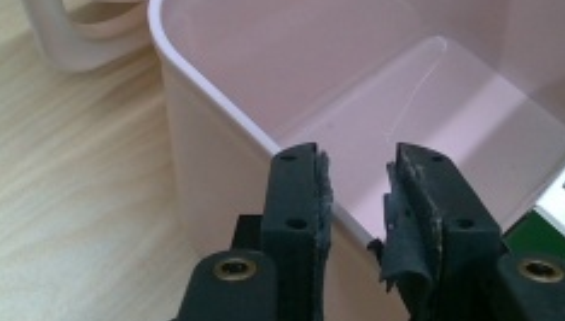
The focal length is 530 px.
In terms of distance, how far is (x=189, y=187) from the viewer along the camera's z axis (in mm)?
180

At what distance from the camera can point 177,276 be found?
22.5 cm

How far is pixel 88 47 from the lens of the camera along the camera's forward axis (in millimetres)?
245

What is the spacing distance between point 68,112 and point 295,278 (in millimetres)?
217

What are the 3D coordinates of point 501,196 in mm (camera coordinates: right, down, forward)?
(114, 19, 266)

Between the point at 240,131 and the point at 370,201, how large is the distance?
0.541 ft

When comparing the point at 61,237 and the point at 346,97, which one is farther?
the point at 346,97

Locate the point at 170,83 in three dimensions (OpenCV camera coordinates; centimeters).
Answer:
(-2.5, -1.8, 12.1)

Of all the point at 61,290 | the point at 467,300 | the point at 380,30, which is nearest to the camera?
the point at 467,300

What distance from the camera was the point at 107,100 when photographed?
0.879 feet

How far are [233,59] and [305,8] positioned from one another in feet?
0.118

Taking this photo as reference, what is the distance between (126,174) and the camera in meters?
0.248

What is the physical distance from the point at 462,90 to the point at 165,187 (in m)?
0.177

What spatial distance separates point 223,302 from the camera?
0.213 ft

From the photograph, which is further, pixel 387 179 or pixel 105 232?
pixel 387 179

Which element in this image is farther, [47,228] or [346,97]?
[346,97]

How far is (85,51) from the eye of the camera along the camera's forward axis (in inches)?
9.70

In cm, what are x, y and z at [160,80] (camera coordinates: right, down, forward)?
(-6.3, -4.2, 27.9)

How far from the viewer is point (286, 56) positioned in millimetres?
211

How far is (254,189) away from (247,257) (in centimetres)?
5.2

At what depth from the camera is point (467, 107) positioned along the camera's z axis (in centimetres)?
29.5

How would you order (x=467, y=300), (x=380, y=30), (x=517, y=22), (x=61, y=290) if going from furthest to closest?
(x=517, y=22) → (x=380, y=30) → (x=61, y=290) → (x=467, y=300)
